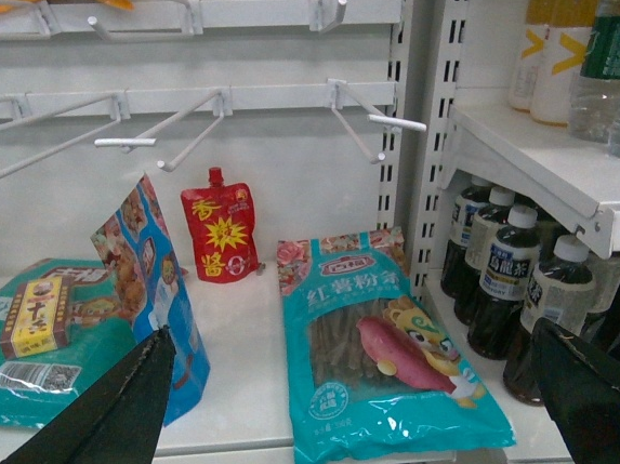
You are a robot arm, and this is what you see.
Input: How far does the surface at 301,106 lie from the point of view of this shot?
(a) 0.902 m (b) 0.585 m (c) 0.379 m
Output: b
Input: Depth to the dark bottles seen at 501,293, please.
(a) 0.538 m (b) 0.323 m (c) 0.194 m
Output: a
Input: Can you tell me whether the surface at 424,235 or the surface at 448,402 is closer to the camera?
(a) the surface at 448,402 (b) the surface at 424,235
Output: a
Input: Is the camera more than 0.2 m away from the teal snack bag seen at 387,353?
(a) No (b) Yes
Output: b
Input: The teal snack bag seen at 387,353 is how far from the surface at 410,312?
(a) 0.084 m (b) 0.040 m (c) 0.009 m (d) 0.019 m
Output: a
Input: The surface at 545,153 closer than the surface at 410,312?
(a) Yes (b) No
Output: a
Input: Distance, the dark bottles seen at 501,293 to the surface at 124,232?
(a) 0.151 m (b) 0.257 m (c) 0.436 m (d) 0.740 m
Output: c
